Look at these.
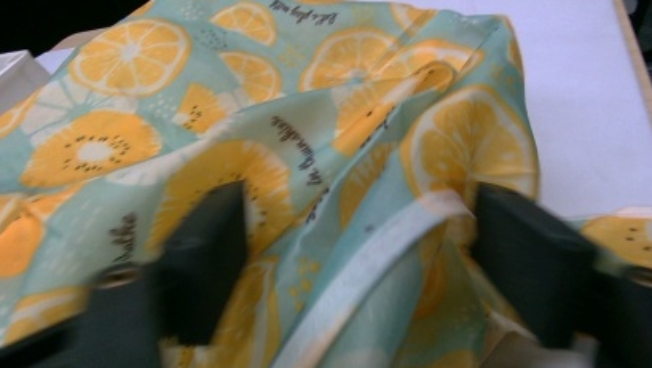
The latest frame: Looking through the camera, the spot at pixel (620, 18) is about 22.2 cm away.
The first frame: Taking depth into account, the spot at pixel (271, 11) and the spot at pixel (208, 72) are 4.6 cm apart.
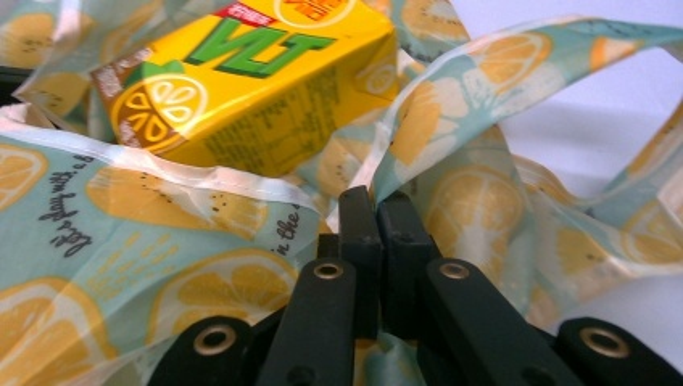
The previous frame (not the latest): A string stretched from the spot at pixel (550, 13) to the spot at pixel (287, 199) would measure 25.8 cm.
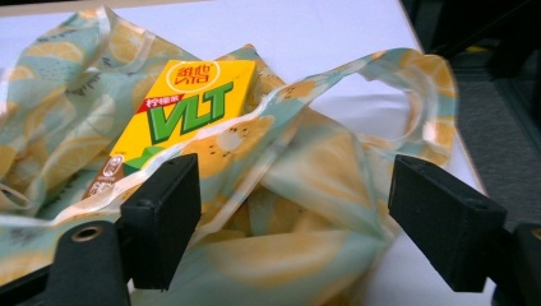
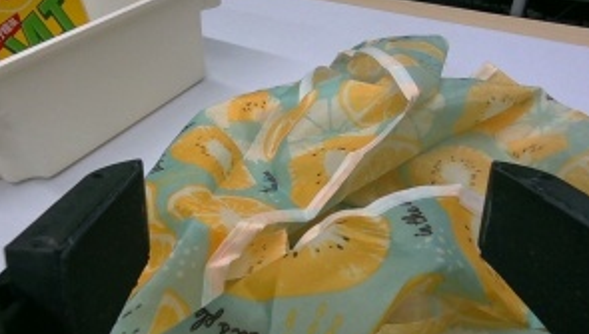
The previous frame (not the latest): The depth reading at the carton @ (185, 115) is 15.7 cm.
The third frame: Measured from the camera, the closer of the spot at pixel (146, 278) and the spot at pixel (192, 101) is the spot at pixel (146, 278).
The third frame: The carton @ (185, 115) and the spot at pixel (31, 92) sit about 9.2 cm from each other.
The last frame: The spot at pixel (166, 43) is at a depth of 29.1 cm.
